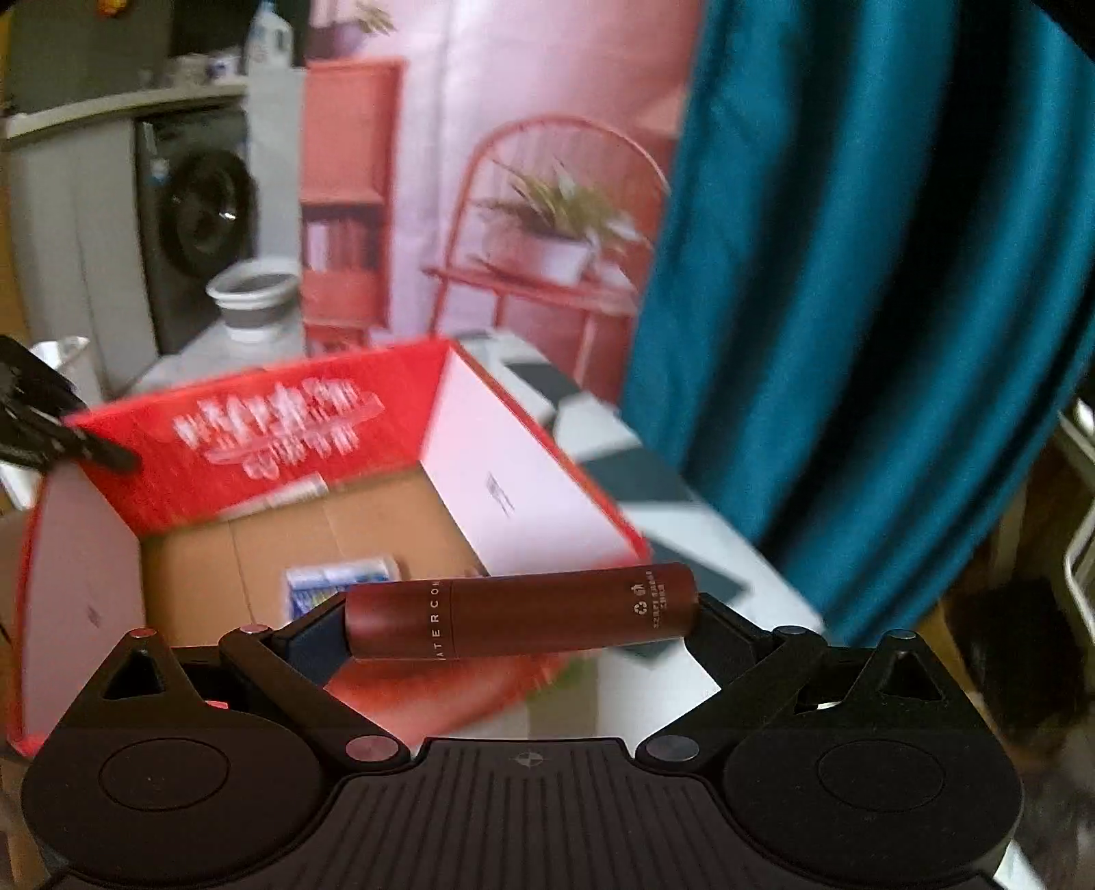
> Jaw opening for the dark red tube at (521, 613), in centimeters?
2.0 centimeters
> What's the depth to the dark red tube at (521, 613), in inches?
4.8 inches
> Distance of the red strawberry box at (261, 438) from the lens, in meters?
0.335 meters
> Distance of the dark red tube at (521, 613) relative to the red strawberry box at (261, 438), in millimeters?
291 millimeters
